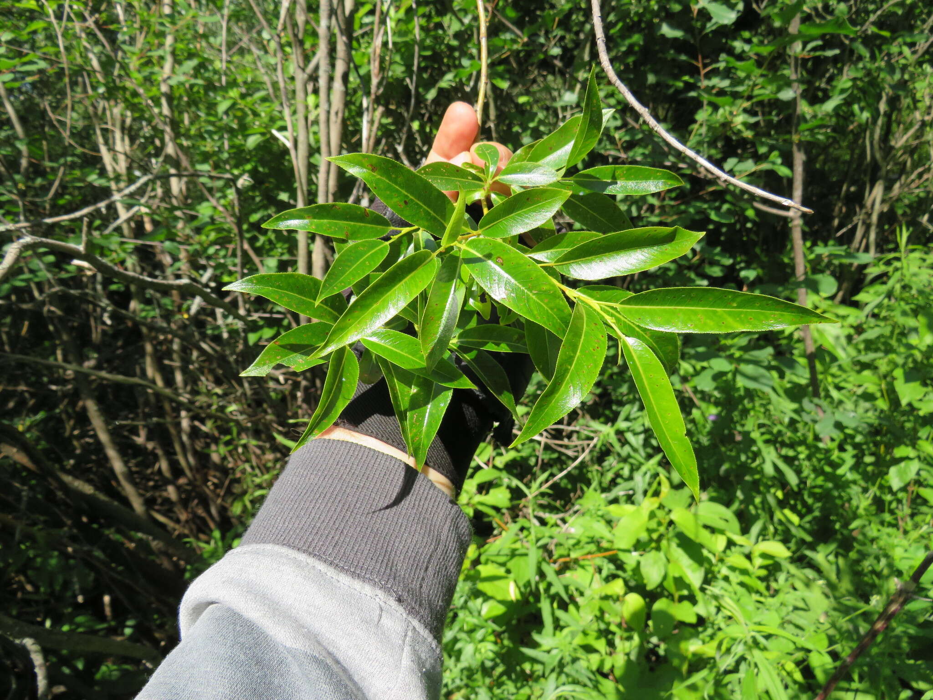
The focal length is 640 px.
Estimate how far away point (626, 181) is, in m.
0.36
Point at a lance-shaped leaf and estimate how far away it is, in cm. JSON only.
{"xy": [713, 311], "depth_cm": 28.2}
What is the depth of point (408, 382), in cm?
36.6
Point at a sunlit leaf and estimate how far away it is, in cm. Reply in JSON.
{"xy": [570, 373], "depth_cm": 28.0}
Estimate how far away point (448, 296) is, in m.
0.30
